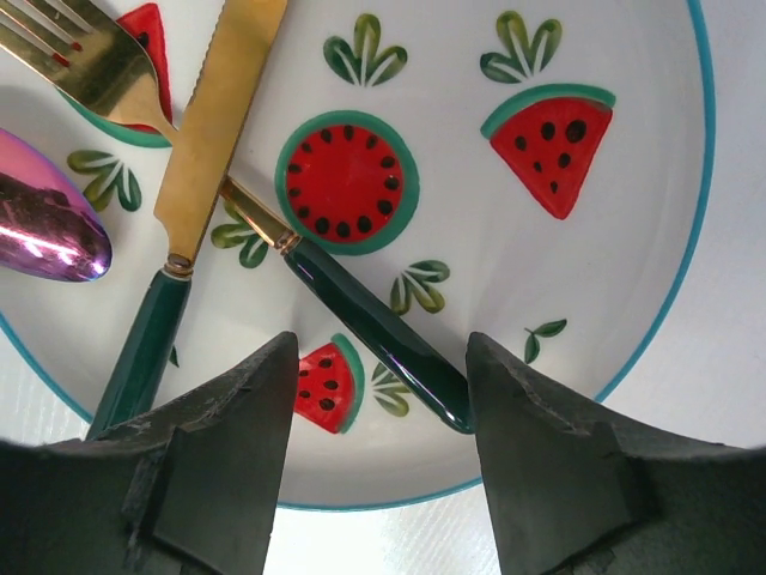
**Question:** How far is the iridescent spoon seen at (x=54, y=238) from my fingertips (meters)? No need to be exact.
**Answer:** 0.10

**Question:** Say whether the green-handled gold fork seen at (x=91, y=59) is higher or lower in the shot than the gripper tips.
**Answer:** Higher.

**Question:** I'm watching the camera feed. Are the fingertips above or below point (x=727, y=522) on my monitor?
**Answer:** Above.

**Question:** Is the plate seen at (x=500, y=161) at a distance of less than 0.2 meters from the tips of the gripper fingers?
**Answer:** Yes.

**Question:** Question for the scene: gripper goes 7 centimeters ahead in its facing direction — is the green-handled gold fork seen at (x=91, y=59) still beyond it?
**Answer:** No.

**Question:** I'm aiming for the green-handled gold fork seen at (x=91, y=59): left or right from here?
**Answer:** left

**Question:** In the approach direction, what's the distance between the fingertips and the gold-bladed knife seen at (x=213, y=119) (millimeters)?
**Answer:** 29

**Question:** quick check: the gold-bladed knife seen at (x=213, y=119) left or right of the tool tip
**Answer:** left

